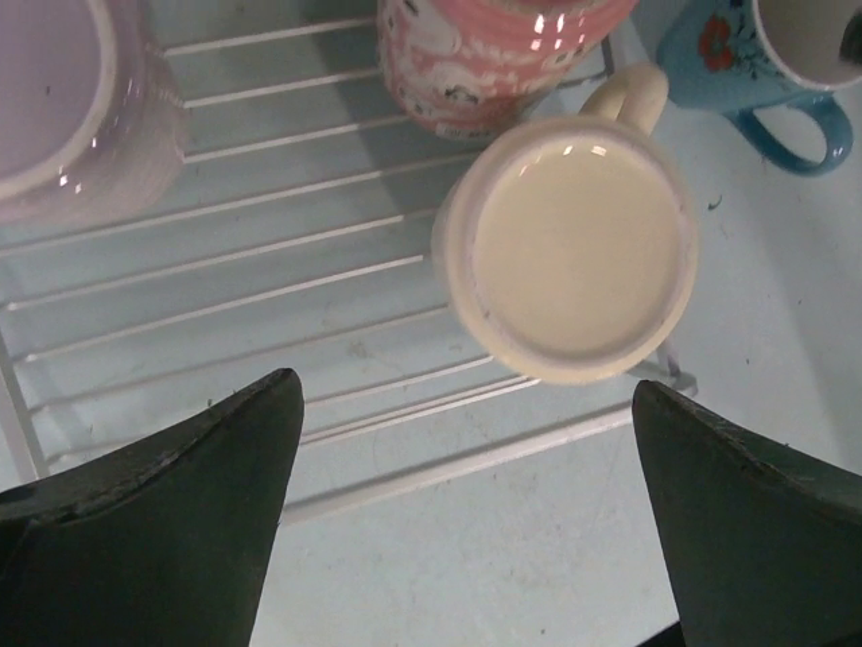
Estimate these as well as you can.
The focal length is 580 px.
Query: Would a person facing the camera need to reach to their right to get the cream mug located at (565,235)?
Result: no
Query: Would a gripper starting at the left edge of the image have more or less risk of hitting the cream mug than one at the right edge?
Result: less
